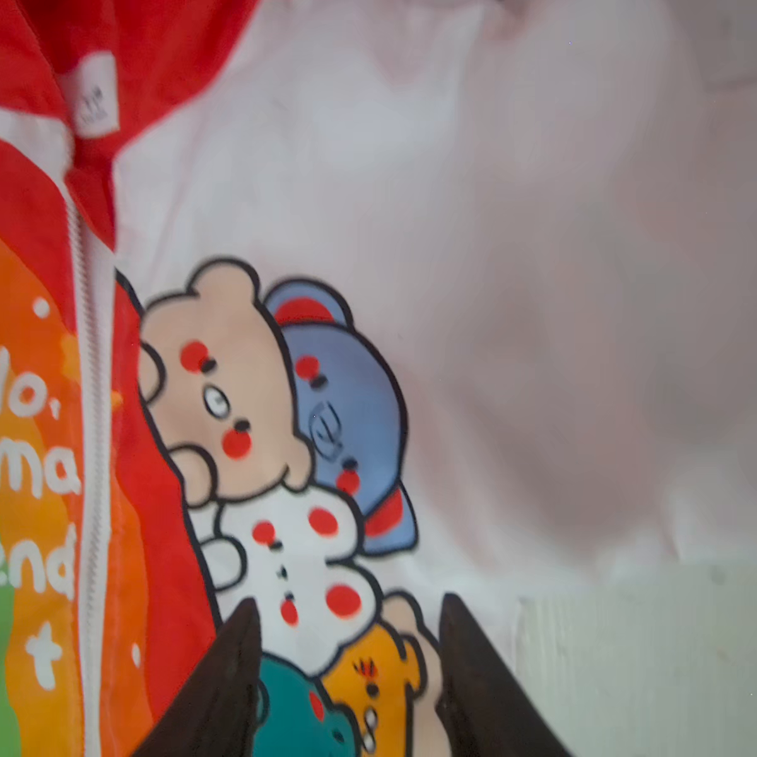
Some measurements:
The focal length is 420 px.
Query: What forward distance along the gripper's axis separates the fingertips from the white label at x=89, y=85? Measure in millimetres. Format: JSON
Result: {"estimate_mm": 158}
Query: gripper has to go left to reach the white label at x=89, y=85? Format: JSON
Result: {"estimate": true}
